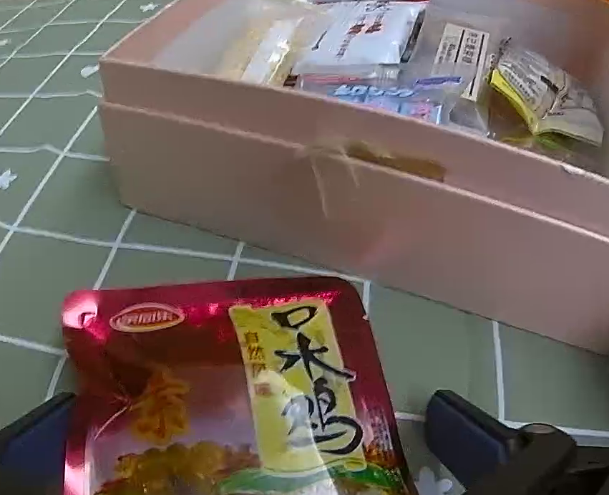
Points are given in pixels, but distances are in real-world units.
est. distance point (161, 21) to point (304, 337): 13.3 centimetres.
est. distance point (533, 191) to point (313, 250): 7.9 centimetres.
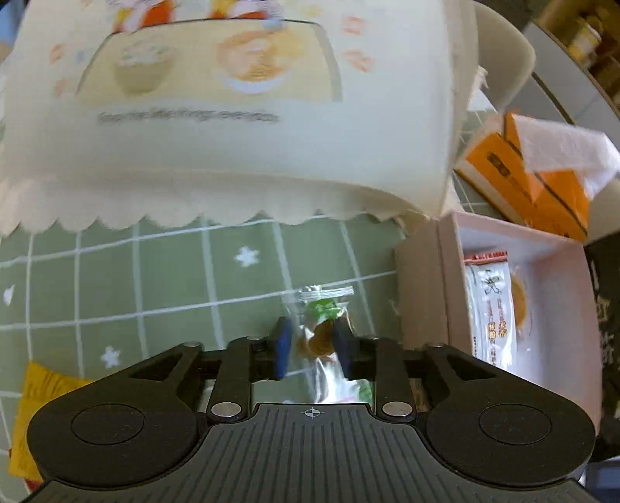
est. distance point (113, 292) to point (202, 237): 7.0 centimetres.
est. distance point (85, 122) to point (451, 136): 24.2 centimetres.
